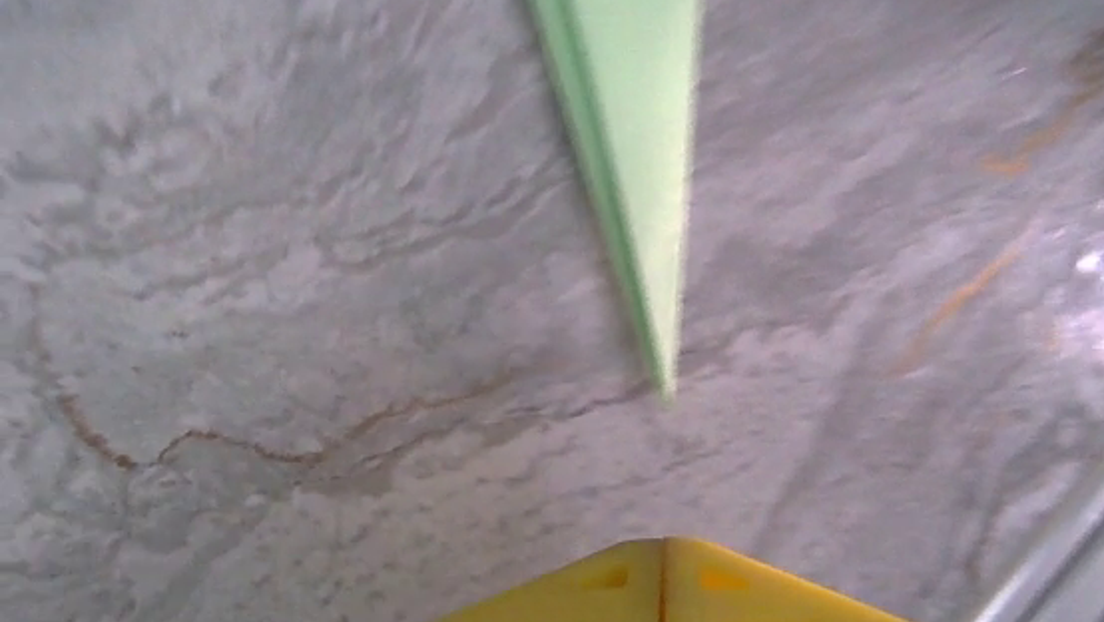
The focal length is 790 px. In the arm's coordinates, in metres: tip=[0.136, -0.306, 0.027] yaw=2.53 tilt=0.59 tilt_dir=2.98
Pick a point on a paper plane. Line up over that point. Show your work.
Paper plane: at (634, 28)
Spot straight below the gripper: (589, 518)
Error right in the image ≈ 0.007 m
Error up in the image ≈ 0.065 m
Image right, in the arm's axes = (cos(yaw), sin(yaw)) = (cos(2.53), sin(2.53)) = (-0.819, 0.574)
Image up, in the arm's axes = (-sin(yaw), cos(yaw)) = (-0.574, -0.819)
Move = error right × image right + error up × image up = 0.007 × (-0.819, 0.574) + 0.065 × (-0.574, -0.819) = (-0.043, -0.049) m
New position = tip + move = (0.136, -0.306) + (-0.043, -0.049) = (0.093, -0.355) m
Length of the move = √((-0.043)² + (-0.049)²) = 0.065 m
Lined up before moving (within 0.02 m)? 0.065 ≥ 0.02, so no
